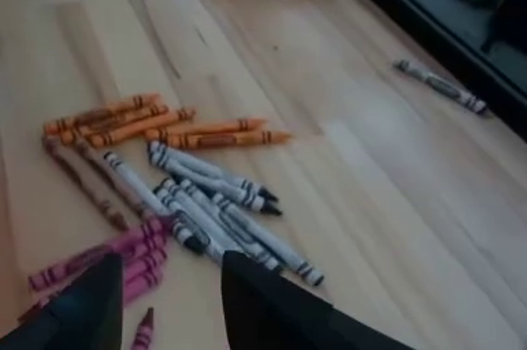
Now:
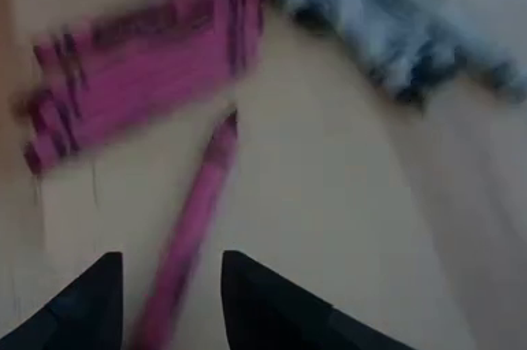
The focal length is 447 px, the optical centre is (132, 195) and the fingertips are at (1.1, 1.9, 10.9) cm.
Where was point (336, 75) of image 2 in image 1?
[210, 280]
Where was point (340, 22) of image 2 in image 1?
[210, 247]
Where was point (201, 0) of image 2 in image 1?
[129, 241]
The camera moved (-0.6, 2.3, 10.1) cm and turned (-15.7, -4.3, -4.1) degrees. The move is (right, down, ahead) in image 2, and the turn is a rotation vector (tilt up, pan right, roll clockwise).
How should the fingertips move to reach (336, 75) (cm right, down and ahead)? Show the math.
Match in image 1: (210, 280)
Lens distortion: small
Corrected for the turn = (210, 280) rotated by (15.7, 4.3, 4.1) degrees = (242, 163)
Disparity in x = 242 - 336 = -94 px
Pixels from centre = 242 - 132 = 110 px
Depth = (focal length * move right - pixels from centre * move ahead) / disparity = (447 * (-0.6) - 110 * 10.1) / (-94) = (-268.2 - 1111) / (-94) = -1379.2 / (-94) = 14.7 cm
Right of the camera = (x - centre x) * depth / focal length = (336 - 132) * 14.7 / 447 = 6.7 cm
Down from the camera = (y - centre y) * depth / focal length = (75 - 195) * 14.7 / 447 = -3.9 cm
From the fingertips = (right, down, depth) - fingertips = (6.7, -3.9, 14.7) - (1.1, 1.9, 10.9) = (5.6, -5.8, 3.8) cm
Between the fingers? no
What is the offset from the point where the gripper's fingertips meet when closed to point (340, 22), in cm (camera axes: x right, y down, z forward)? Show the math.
Match in image 1: (210, 247)
Lens distortion: small
Corrected for the turn = (210, 247) rotated by (15.7, 4.3, 4.1) degrees = (246, 130)
Disparity in y = 130 - 22 = 108 px
Pixels from centre = 130 - 195 = -65 px
Depth = (focal length * move down - pixels from centre * move ahead) / disparity = (447 * 2.3 - (-65) * 10.1) / 108 = (1028.1 - (-656.5)) / 108 = 1684.6 / 108 = 15.6 cm
Right of the camera = (x - centre x) * depth / focal length = (340 - 132) * 15.6 / 447 = 7.3 cm
Down from the camera = (y - centre y) * depth / focal length = (22 - 195) * 15.6 / 447 = -6.0 cm
From the fingertips = (right, down, depth) - fingertips = (7.3, -6.0, 15.6) - (1.1, 1.9, 10.9) = (6.2, -7.9, 4.7) cm
Between the fingers? no
